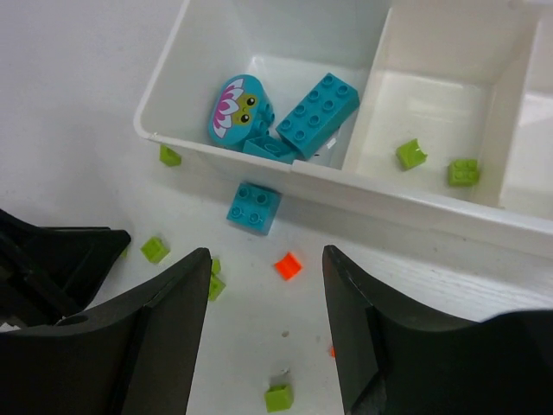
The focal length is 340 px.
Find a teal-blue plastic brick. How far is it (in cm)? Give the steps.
Pixel: (268, 147)
Edge pixels: (245, 141), (296, 153)
Size in pixels = sqrt((296 - 245)^2 + (153 - 141)^2) = 52 px
Real size: about 4.1 cm
Depth = focal length * real size / size in pixels = 340 * 4.1 / 52 = 26.8 cm
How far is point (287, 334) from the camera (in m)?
0.26
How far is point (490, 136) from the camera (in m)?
0.24
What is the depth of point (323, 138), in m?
0.28
